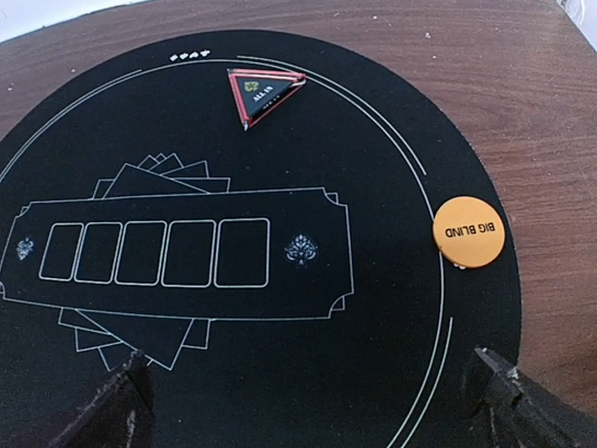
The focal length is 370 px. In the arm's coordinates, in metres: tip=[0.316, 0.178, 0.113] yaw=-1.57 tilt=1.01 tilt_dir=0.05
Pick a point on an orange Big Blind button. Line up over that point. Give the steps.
Orange Big Blind button: pixel (469, 228)
Going straight down, the gripper lands at: (327, 391)
Offset right in the image: about 0.093 m
Offset up in the image: about 0.091 m
Image right, in the arm's axes = (cos(yaw), sin(yaw)) = (cos(-1.57), sin(-1.57)) = (0.001, -1.000)
Image up, in the arm's axes = (-sin(yaw), cos(yaw)) = (1.000, 0.001)
Move = offset right * image right + offset up * image up = 0.093 * (0.001, -1.000) + 0.091 * (1.000, 0.001) = (0.091, -0.093) m
Target = tip + move = (0.316, 0.178) + (0.091, -0.093) = (0.407, 0.085) m
Length of the move = sqrt(0.091^2 + (-0.093)^2) = 0.130 m
Lined up before moving (within 0.02 m)? 0.130 >= 0.02, so no
